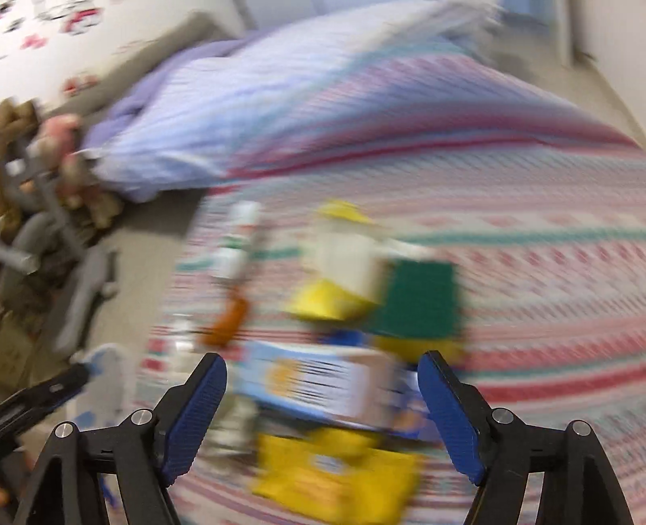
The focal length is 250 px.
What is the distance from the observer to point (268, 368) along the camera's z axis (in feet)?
0.581

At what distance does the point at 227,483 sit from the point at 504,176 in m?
0.407

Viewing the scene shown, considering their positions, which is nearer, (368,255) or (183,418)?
(183,418)

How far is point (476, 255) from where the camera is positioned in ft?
0.677

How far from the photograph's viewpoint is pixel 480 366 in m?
0.162

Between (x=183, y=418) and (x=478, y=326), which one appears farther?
(x=478, y=326)

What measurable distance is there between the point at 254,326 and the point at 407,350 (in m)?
0.154

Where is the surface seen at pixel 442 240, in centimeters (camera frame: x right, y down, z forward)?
(10.6, -2.4, 22.5)

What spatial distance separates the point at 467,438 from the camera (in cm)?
6.1

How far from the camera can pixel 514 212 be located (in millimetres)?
210

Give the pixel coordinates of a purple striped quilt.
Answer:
(250, 105)

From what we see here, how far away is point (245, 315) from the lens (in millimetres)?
270

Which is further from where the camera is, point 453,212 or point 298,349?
point 453,212

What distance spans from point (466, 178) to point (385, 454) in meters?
0.262

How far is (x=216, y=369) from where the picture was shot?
0.309 feet

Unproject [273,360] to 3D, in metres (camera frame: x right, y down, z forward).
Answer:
(-0.032, 0.063, 0.178)

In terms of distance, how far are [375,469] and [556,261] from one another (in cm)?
21.6

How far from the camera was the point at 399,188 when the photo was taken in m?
0.277

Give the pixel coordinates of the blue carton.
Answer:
(319, 384)
